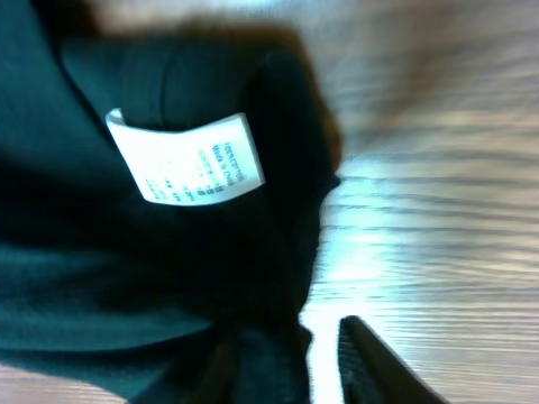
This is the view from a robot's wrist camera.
> Is my end effector aligned on the dark cloth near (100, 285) inside 1.8 inches?
No.
> what correction lines the end effector up with the label? horizontal and vertical
[inches] Number only. Count right and up as positive.
[-1.0, +1.5]
> Determine if the end effector, advanced 3.3 inches along its pointing direction, would still be short of the dark cloth.
No.
> how far ahead along the gripper direction is the label
[inches] Number only.
1.0
